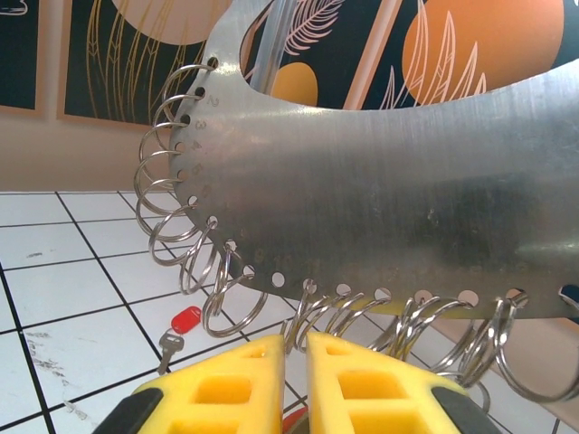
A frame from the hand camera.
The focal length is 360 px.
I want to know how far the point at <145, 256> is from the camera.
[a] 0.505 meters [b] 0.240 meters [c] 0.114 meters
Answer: a
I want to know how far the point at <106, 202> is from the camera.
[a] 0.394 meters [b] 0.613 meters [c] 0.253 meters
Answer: b
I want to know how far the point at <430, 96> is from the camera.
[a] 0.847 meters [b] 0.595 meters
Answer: b
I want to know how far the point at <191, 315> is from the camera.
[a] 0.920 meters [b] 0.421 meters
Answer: b
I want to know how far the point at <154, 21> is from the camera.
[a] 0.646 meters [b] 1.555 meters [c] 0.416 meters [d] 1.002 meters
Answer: a
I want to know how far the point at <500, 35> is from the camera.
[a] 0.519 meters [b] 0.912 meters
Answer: a
